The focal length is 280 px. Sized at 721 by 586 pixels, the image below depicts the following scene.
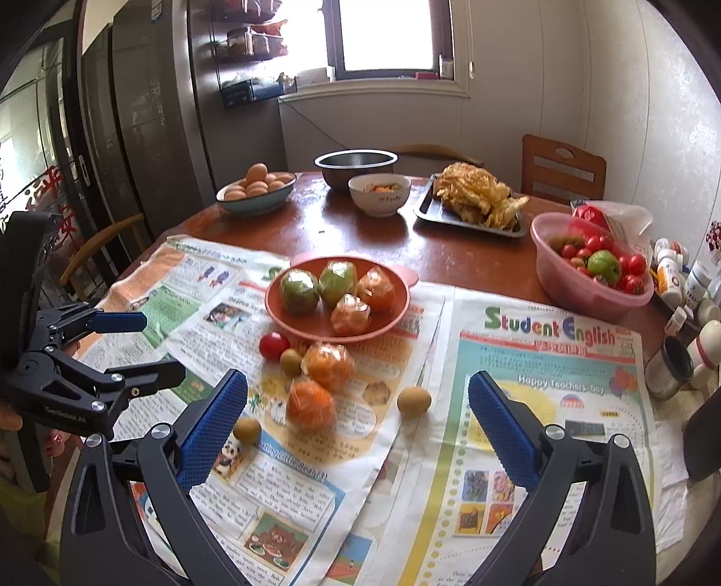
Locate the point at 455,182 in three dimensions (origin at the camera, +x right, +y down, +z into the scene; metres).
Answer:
(0.175, -0.204, 0.441)

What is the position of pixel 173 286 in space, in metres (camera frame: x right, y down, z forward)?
(-0.283, -0.016, 0.359)

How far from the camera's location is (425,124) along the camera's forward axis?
1036 mm

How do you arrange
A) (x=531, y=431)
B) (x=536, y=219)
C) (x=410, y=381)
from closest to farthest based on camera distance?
(x=531, y=431), (x=410, y=381), (x=536, y=219)

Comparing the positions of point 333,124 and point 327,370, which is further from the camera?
point 333,124

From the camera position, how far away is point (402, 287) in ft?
0.962

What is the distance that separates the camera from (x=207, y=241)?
0.443 metres

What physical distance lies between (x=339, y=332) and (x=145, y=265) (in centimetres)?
44.2

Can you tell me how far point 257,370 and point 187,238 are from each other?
368mm

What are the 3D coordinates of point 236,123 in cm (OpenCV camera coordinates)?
(-47.2, -67.8, 84.9)

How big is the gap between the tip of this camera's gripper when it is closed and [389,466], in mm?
102

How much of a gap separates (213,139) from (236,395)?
1.012m

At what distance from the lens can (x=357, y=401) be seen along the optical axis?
8.62 inches

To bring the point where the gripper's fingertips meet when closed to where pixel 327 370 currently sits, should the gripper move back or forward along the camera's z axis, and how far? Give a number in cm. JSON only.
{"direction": "forward", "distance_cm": 8.1}

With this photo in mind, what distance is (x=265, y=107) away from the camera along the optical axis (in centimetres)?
97.2

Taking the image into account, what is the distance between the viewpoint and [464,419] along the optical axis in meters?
0.198

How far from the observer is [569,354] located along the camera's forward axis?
22.5cm

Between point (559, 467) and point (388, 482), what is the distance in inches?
5.95

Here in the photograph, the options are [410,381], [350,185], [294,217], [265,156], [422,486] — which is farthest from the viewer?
[265,156]

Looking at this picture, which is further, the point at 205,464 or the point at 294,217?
the point at 294,217

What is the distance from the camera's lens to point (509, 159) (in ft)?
3.322

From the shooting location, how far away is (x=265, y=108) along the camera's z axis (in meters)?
0.978

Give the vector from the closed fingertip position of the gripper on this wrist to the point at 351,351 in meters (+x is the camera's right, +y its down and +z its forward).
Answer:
(-0.007, 0.015, 0.131)

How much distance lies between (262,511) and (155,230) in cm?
130.1

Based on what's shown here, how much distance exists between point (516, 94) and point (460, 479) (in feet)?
4.449

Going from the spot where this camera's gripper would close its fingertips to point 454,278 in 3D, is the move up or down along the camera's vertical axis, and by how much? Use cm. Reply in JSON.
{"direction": "up", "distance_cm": 6.1}
